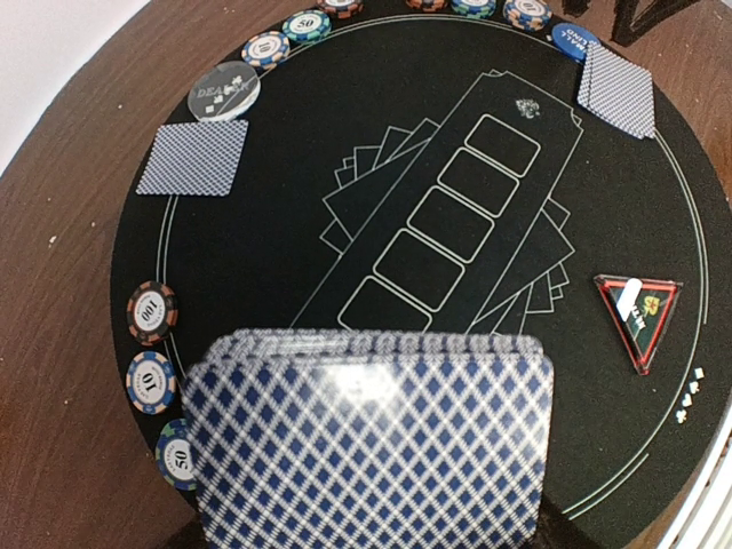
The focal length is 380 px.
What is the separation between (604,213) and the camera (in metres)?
0.224

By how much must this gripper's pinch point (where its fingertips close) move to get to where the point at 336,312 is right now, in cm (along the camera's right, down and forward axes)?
(-2.3, -3.7, 12.9)

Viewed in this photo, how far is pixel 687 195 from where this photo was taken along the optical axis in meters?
0.222

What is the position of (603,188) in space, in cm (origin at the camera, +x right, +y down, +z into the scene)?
(15.7, -6.7, 22.8)

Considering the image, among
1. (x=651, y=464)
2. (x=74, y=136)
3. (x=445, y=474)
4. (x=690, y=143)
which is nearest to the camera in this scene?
(x=445, y=474)

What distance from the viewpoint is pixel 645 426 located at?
0.192 m

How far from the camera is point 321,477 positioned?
5.9cm

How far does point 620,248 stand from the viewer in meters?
0.218

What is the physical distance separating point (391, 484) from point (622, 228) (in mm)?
240

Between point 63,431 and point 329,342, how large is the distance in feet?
0.994

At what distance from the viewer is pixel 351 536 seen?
2.38 inches

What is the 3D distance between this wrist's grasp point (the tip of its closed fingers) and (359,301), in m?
0.137

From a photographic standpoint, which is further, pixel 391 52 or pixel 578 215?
pixel 391 52

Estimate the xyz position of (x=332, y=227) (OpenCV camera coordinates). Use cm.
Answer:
(-2.7, -3.6, 23.4)

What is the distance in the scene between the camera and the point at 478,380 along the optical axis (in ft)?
0.199

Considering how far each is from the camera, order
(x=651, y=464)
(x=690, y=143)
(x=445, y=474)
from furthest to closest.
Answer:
(x=690, y=143) → (x=651, y=464) → (x=445, y=474)

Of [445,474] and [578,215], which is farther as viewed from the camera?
[578,215]

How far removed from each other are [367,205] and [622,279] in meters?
0.171

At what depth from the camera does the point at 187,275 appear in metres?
0.235

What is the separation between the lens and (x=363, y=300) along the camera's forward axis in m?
0.223

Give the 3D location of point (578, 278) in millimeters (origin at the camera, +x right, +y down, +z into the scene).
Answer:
(125, -5, 216)

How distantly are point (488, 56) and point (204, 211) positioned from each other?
0.244 m

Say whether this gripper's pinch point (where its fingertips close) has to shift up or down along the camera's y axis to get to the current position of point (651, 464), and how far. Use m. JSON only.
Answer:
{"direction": "down", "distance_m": 0.062}

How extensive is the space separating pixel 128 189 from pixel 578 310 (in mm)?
337

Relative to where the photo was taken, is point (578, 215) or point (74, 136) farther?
point (74, 136)

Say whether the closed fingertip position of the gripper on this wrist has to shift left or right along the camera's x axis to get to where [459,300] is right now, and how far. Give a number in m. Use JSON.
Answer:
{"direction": "right", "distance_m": 0.047}
